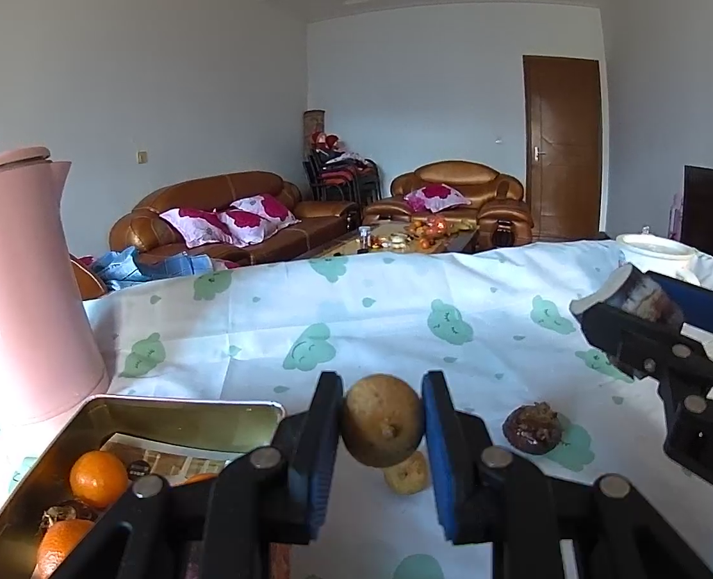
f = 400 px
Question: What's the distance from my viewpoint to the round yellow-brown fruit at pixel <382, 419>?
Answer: 0.10 m.

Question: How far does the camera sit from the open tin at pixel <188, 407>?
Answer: 0.22 m.

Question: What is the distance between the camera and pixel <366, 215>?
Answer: 3.56 m.

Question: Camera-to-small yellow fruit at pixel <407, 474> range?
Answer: 0.20 m.

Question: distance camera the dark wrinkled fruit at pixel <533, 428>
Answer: 0.22 m.

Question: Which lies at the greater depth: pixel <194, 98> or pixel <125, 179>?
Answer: Pixel <194, 98>.

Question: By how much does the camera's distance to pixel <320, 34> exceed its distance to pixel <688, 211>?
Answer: 2.69 m.

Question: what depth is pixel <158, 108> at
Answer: 2.53 m.

